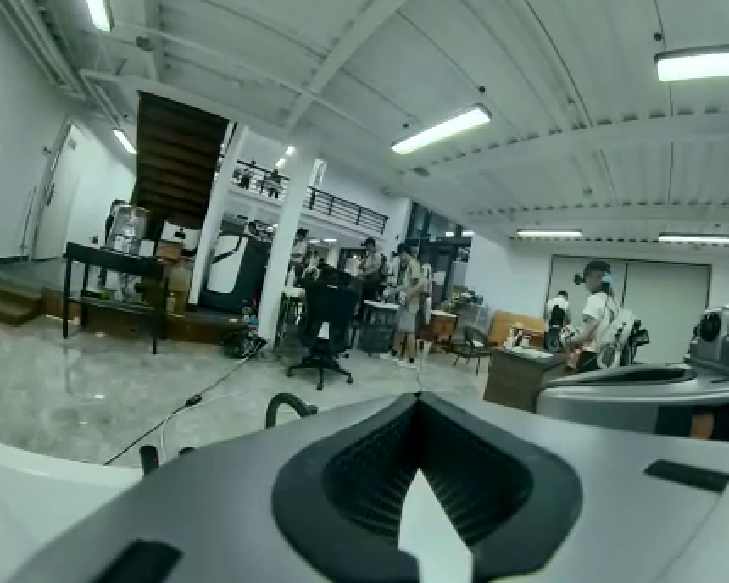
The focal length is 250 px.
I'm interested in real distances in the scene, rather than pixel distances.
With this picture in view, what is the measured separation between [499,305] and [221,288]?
14.598 ft

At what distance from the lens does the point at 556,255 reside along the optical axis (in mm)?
3856

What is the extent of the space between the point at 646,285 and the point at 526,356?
3765mm

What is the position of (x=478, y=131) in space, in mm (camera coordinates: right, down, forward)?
(1106, -1619, 2116)

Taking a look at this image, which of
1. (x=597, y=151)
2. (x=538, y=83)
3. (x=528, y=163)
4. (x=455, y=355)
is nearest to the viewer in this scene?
(x=538, y=83)

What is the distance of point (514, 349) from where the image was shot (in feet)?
6.128

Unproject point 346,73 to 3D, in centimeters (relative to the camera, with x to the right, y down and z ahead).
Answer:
(-22.6, -189.9, 183.2)

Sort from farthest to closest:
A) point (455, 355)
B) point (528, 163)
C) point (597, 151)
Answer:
point (455, 355)
point (528, 163)
point (597, 151)

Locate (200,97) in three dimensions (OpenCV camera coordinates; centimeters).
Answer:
(-186.6, -203.5, 217.9)

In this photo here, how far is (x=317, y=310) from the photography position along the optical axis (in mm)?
2342

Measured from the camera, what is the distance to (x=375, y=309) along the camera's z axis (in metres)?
3.769

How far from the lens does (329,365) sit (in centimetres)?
270.4

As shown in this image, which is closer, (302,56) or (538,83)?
(538,83)

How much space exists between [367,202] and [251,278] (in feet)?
10.681

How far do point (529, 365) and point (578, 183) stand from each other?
239.9 cm

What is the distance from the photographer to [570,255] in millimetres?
3687

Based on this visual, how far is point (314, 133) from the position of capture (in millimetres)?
2924

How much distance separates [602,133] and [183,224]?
4706mm

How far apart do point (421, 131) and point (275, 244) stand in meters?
2.005

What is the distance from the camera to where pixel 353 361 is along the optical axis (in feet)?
10.530

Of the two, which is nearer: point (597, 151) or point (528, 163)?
point (597, 151)

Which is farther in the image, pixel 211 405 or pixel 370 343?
pixel 370 343

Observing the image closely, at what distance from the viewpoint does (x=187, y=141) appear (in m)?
2.775
